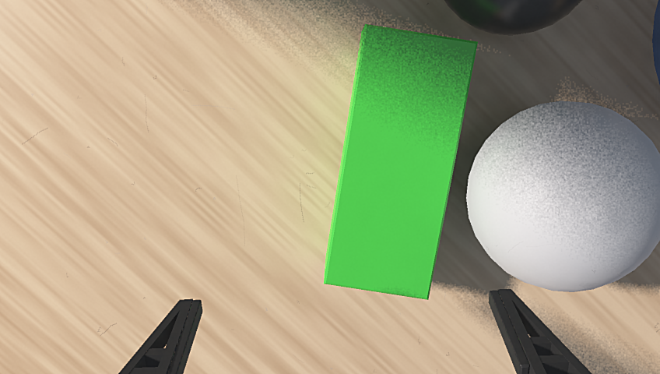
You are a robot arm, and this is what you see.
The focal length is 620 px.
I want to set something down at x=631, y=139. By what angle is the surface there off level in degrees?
50

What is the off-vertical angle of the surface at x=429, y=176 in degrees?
90

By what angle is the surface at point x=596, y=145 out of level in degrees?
36

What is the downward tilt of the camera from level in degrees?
80

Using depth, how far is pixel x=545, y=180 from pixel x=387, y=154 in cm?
5.4

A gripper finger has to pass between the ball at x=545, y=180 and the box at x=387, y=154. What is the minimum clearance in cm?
0.7

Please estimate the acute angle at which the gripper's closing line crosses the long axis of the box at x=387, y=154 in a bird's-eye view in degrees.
79

